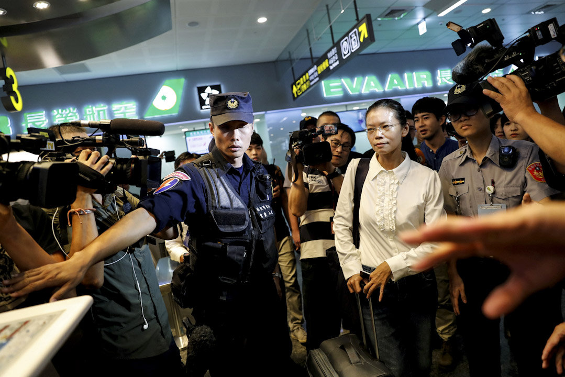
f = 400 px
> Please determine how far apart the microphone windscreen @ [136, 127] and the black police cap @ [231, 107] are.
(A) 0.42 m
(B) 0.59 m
(A) 0.42 m
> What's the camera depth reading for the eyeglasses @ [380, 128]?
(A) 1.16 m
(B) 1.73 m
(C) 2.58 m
(B) 1.73 m
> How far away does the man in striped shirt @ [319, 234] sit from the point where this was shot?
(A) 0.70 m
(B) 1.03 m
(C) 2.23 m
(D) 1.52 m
(C) 2.23 m
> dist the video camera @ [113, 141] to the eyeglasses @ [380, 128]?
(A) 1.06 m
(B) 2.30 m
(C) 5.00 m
(A) 1.06 m
